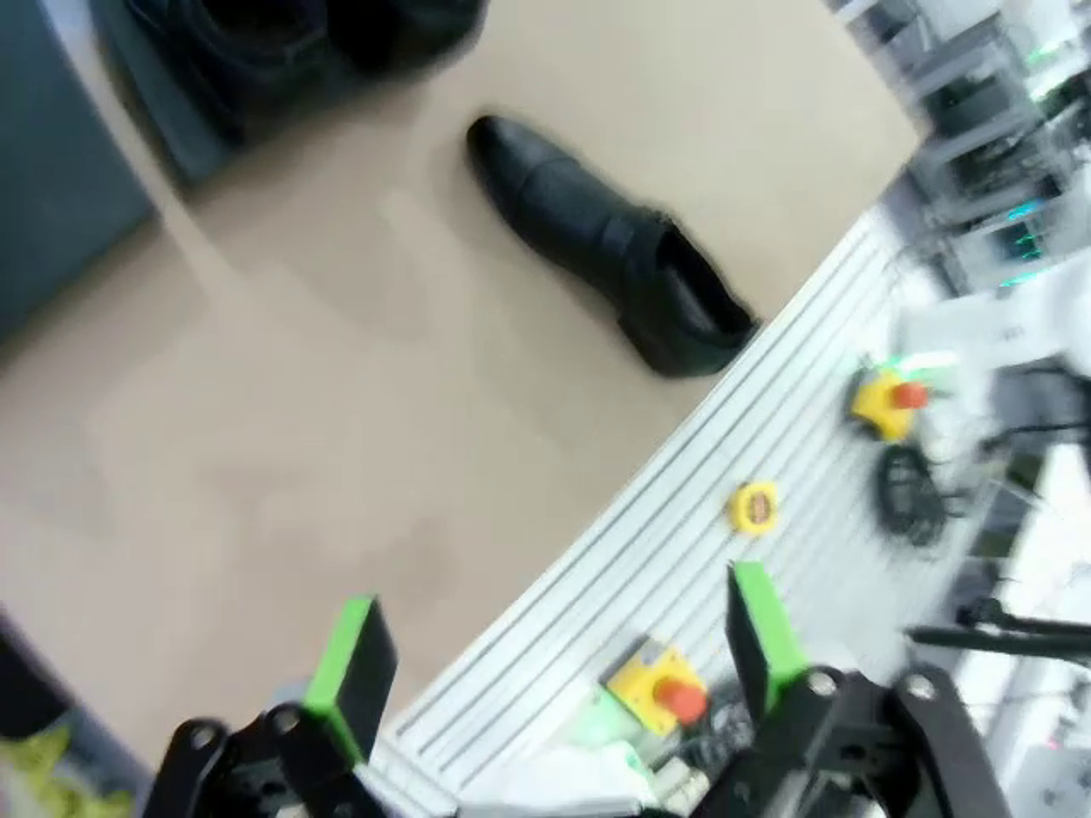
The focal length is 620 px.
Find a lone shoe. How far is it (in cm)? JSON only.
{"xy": [606, 244], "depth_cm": 42.6}
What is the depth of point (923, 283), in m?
0.89
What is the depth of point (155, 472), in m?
0.35
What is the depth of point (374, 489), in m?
0.41
